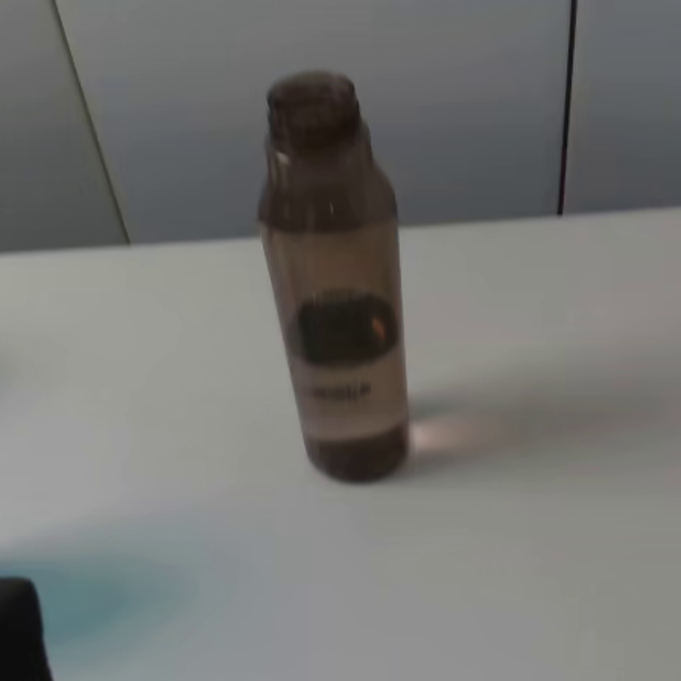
The distance from the camera to the bottle comes out to 40.6 cm.
From the image, the width of the bottle is estimated at 6.1 cm.
